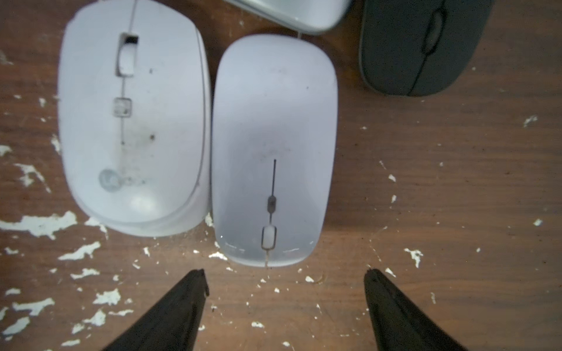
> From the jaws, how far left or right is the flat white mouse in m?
Left by 0.004m
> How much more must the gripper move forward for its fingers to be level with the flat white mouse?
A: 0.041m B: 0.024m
B
